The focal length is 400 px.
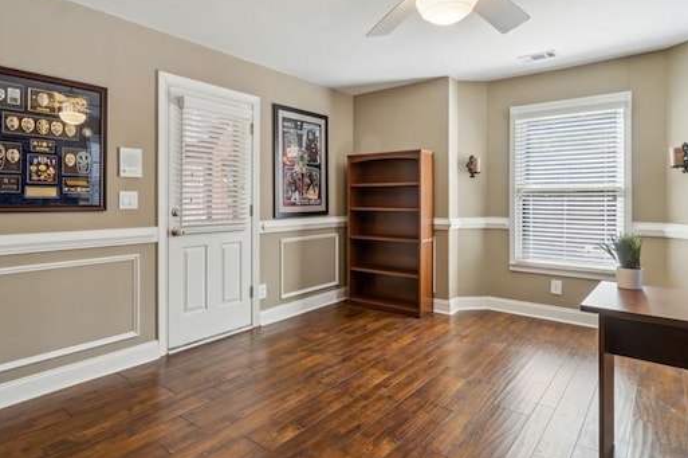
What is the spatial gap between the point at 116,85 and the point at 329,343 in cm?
263

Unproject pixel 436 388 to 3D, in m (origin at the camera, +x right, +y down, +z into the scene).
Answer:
(0.61, 1.04, 2.67)

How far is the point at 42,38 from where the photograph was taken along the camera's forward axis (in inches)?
98.4

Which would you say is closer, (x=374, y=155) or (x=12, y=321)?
(x=12, y=321)

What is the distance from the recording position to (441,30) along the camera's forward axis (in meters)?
3.05

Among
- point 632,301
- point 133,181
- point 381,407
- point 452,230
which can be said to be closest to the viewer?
point 632,301

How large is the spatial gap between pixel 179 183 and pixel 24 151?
3.41 ft

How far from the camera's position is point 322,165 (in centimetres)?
468

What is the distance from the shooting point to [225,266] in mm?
3671

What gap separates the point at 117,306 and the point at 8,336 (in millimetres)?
627

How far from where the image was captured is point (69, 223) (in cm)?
267

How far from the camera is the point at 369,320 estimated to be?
4156mm

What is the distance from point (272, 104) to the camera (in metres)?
4.04

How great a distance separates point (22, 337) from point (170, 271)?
1.01m

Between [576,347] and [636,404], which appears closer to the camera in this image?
[636,404]

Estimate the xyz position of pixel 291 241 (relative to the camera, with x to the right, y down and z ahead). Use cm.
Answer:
(-57, 12, 434)

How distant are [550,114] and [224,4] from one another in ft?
10.7

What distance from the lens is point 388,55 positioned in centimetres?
362

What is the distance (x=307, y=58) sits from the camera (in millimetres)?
3690

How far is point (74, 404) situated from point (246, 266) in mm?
1709

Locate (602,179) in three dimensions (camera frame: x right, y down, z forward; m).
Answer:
(2.49, -0.48, 3.83)

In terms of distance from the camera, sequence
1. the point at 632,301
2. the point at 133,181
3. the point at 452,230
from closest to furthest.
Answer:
the point at 632,301 → the point at 133,181 → the point at 452,230

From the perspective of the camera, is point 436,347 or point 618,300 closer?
point 618,300
